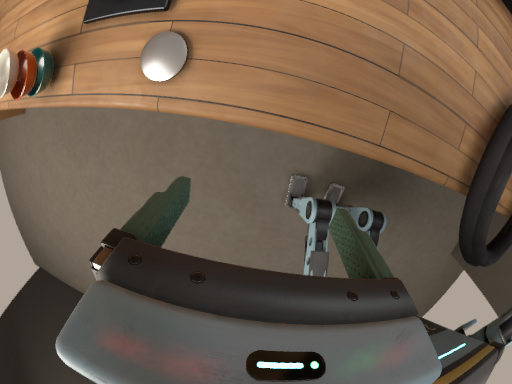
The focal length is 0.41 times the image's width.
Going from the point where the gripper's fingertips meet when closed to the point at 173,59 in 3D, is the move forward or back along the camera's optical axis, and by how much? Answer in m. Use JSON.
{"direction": "forward", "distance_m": 0.079}

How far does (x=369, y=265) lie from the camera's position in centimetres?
9.5

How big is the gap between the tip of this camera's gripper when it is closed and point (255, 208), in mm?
1063

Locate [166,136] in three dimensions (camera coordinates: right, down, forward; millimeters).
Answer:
(-489, -303, 1039)

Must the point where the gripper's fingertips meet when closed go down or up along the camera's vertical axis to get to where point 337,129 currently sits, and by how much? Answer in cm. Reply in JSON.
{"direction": "up", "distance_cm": 10.0}

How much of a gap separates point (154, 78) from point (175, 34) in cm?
7.1

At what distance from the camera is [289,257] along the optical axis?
1372 millimetres

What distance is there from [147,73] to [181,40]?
0.068 metres

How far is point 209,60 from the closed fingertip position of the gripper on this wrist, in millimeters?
221

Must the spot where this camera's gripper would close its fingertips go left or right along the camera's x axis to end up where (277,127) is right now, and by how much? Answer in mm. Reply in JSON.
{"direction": "right", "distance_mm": 24}

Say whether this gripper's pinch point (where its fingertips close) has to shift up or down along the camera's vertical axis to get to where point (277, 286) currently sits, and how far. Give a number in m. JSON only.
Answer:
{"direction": "down", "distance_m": 0.019}

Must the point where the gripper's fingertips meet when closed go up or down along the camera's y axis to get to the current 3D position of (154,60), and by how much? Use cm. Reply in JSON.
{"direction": "up", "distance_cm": 19.6}

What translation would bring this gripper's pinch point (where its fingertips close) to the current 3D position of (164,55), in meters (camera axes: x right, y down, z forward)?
(-0.133, -0.200, 0.075)

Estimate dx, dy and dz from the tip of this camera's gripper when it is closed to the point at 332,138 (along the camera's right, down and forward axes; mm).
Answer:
(106, -88, 132)

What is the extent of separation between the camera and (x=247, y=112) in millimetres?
273

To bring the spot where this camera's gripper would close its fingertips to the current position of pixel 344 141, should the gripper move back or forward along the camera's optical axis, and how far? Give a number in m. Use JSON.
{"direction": "forward", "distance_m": 0.132}

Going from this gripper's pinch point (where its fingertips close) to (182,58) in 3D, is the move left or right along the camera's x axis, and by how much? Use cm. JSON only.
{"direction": "left", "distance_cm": 10.6}

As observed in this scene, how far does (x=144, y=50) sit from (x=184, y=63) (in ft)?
0.232

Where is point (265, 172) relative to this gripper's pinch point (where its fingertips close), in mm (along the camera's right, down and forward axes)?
(45, -114, 963)

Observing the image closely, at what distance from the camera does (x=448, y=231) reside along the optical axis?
1276 millimetres
